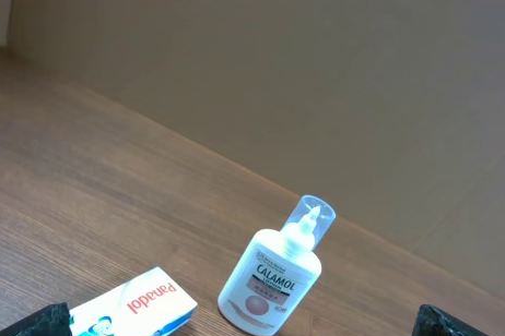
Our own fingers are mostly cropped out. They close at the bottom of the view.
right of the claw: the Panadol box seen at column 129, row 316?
nope
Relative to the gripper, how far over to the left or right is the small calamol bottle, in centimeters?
2.7 cm to the right
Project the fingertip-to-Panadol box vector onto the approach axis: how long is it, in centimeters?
11.7 cm
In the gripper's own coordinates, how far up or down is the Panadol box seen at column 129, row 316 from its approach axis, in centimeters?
11.5 cm down
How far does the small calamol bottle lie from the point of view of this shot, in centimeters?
28.9 cm
